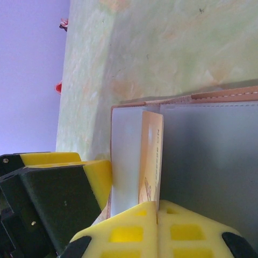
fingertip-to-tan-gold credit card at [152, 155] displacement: left: 0cm; up: 2cm; forward: 1cm
